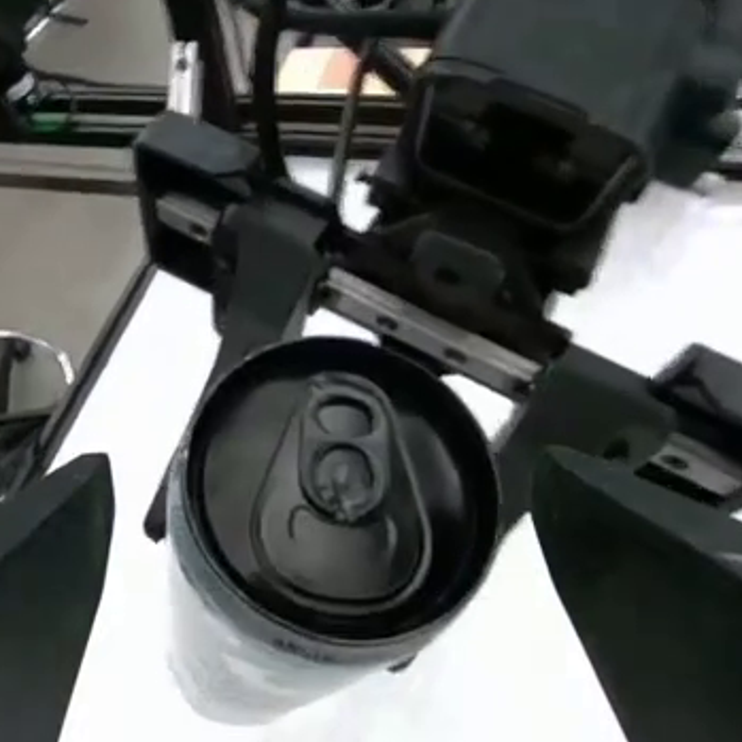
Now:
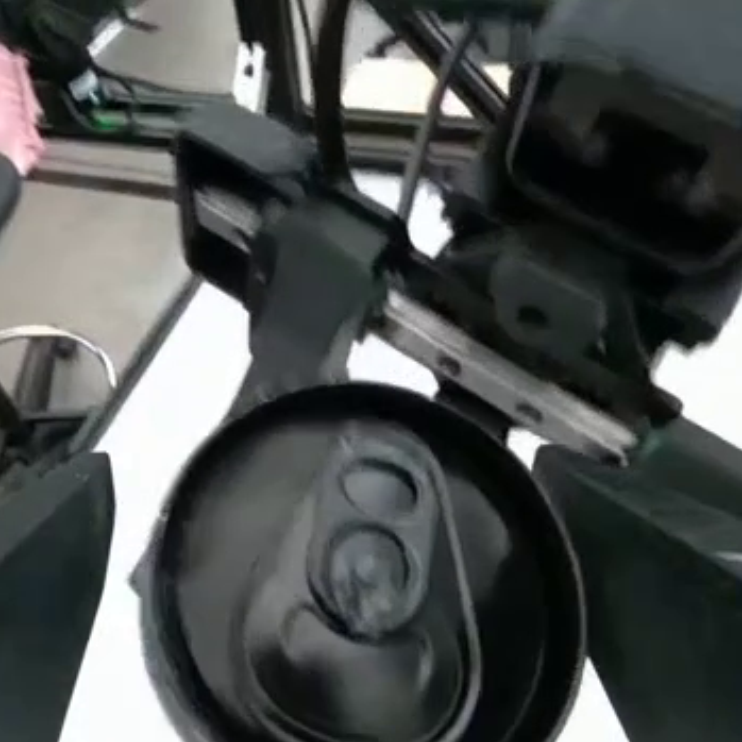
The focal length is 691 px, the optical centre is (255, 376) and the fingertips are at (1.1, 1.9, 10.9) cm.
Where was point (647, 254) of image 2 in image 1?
[532, 219]
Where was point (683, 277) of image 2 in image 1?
[560, 237]
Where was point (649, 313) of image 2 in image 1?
[538, 267]
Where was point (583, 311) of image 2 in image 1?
[486, 268]
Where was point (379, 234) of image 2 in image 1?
[317, 219]
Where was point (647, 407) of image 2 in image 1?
[546, 341]
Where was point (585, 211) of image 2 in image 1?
[480, 189]
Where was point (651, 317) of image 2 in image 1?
[540, 270]
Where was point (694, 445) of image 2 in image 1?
[584, 367]
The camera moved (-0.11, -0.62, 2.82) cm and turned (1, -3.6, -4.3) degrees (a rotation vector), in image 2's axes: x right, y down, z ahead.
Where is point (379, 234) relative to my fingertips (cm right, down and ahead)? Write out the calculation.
In image 1: (317, 219)
Lens distortion: small
Without the rotation = (317, 219) rotated by (-1, 3.6, 4.3) degrees = (372, 237)
Shift in x = 372 - 379 = -7 px, too small to triangulate
Depth: about 14.5 cm
Right of the camera = (x - centre x) * depth / focal length = (379 - 255) * 14.5 / 691 = 2.6 cm
Down from the camera = (y - centre y) * depth / focal length = (234 - 376) * 14.5 / 691 = -3.0 cm
From the fingertips = (right, down, depth) - fingertips = (2.6, -3.0, 14.5) - (1.1, 1.9, 10.9) = (1.5, -4.9, 3.6) cm
Between the fingers? no
